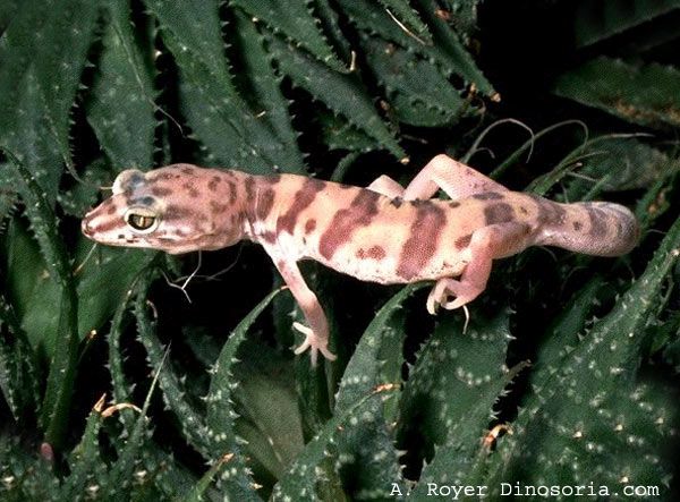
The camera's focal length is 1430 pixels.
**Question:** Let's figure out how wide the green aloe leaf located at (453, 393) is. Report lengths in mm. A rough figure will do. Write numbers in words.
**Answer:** sixteen millimetres

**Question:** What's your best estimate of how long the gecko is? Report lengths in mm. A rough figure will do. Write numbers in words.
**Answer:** one hundred eight millimetres

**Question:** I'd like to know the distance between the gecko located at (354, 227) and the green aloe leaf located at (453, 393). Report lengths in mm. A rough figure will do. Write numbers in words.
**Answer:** forty millimetres

